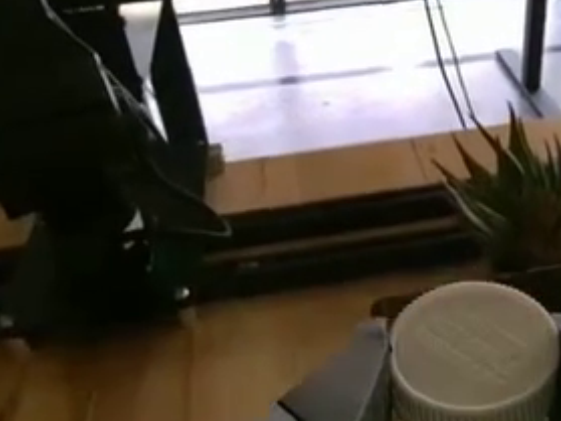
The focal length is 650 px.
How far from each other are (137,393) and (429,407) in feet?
1.11

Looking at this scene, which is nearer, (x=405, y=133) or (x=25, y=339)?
(x=25, y=339)

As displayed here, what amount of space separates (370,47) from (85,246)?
8.780 feet

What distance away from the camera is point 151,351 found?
42.7 centimetres

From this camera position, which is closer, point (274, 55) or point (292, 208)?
point (292, 208)

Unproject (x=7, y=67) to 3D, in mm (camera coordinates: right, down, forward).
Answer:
(-143, -76, 385)

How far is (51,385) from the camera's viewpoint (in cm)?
41.8

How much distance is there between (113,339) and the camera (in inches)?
17.40

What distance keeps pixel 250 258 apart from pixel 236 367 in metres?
0.09

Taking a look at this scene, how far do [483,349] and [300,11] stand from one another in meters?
3.51

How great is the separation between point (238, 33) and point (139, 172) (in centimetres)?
297.5

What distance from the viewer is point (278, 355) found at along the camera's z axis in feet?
1.33

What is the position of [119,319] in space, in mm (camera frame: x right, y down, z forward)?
(-101, 71, 448)

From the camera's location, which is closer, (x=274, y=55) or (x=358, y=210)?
(x=358, y=210)

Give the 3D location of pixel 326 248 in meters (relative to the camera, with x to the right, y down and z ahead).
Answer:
(0.034, 0.027, 0.464)

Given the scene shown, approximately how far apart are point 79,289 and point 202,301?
0.247ft

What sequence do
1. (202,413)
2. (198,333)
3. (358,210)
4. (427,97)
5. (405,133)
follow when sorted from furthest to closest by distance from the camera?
1. (427,97)
2. (405,133)
3. (358,210)
4. (198,333)
5. (202,413)

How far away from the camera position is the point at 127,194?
0.44 metres

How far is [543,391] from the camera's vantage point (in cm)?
8.4

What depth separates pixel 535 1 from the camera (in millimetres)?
2235

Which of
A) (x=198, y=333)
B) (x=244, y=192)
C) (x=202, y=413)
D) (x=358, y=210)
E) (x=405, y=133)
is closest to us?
(x=202, y=413)

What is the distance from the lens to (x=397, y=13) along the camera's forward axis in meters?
3.27

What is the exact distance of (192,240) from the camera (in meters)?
0.46
